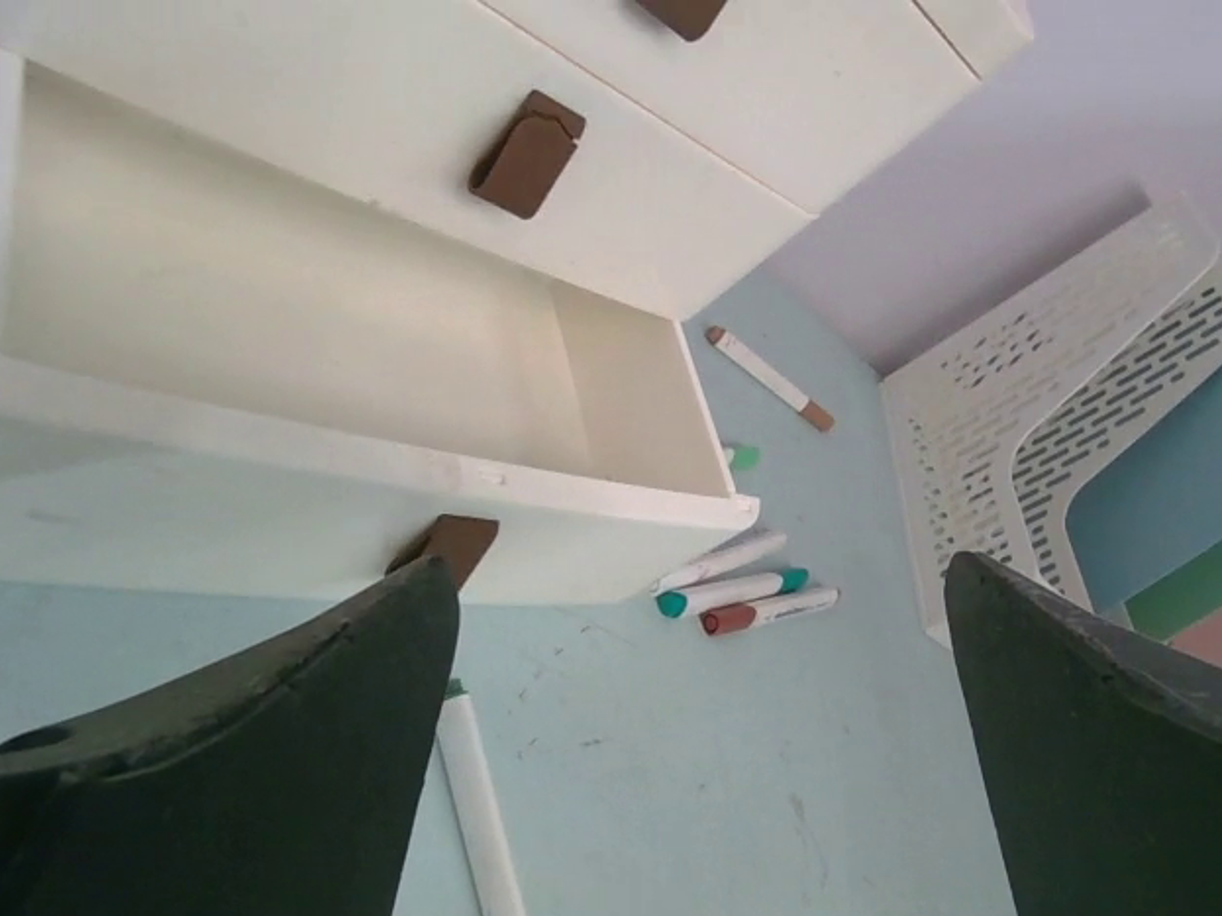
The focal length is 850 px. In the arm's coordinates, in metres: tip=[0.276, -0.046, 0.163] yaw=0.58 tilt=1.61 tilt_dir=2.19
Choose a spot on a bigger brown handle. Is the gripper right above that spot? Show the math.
Bigger brown handle: at (522, 165)
Going straight down, the gripper lands at: (291, 819)
Error right in the picture ≈ -0.038 m (measured parallel to the ground, though from here the point appears right of the landing spot)
Error up in the picture ≈ 0.154 m
Picture right, in the arm's axes = (cos(yaw), sin(yaw)) = (cos(0.58), sin(0.58)) = (0.836, 0.548)
Picture up, in the arm's axes = (-sin(yaw), cos(yaw)) = (-0.548, 0.836)
Move = error right * picture right + error up * picture up = -0.038 * (0.836, 0.548) + 0.154 * (-0.548, 0.836) = (-0.116, 0.108) m
Goal = tip + move = (0.276, -0.046) + (-0.116, 0.108) = (0.160, 0.062) m
Distance to move = sqrt((-0.116)^2 + 0.108^2) = 0.158 m
Lined up (within 0.02 m)? 0.158 >= 0.02, so no
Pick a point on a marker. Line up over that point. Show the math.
Marker: at (748, 616)
Going straight down, the gripper lands at: (291, 819)
Error right in the picture ≈ 0.182 m
Error up in the picture ≈ 0.147 m
Picture right, in the arm's axes = (cos(yaw), sin(yaw)) = (cos(0.58), sin(0.58)) = (0.836, 0.548)
Picture up, in the arm's axes = (-sin(yaw), cos(yaw)) = (-0.548, 0.836)
Move = error right * picture right + error up * picture up = 0.182 * (0.836, 0.548) + 0.147 * (-0.548, 0.836) = (0.072, 0.223) m
Goal = tip + move = (0.276, -0.046) + (0.072, 0.223) = (0.348, 0.177) m
Distance to move = sqrt(0.072^2 + 0.223^2) = 0.234 m
Lined up to begin with (within 0.02 m)? 0.234 >= 0.02, so no
